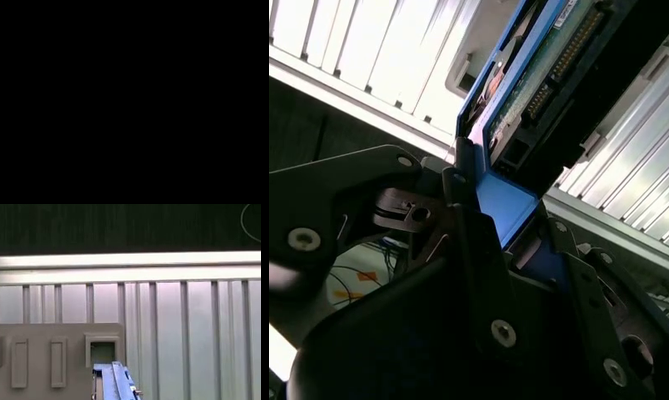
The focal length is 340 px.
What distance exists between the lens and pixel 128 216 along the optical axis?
127.1cm

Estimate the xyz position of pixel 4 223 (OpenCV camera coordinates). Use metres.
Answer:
(-0.468, -0.293, 1.212)

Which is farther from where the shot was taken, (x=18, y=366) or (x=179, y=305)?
(x=179, y=305)

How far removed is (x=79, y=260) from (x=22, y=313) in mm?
97

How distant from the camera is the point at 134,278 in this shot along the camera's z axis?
43.1cm

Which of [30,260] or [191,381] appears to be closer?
[30,260]

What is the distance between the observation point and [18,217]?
121.8 cm

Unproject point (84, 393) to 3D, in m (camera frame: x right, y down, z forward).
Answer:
(-0.057, 0.111, 0.412)

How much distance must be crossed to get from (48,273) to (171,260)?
0.157 meters

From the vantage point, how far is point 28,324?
40.5cm

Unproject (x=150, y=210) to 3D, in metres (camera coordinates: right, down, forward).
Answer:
(0.072, -0.347, 1.282)

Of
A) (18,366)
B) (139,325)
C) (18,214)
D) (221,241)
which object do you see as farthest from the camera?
(221,241)

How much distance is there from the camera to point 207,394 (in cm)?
44.2

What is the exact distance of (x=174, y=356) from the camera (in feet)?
1.432

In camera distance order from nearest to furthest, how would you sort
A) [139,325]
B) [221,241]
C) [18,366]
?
[18,366], [139,325], [221,241]

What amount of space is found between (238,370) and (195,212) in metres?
0.966

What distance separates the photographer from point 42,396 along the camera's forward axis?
406 mm

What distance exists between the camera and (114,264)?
1.400 feet

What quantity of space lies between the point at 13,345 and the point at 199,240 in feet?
3.399

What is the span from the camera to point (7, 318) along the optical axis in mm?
409

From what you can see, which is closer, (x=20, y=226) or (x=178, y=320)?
(x=178, y=320)

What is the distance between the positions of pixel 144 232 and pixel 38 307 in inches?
36.24

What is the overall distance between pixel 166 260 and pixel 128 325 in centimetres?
9.5
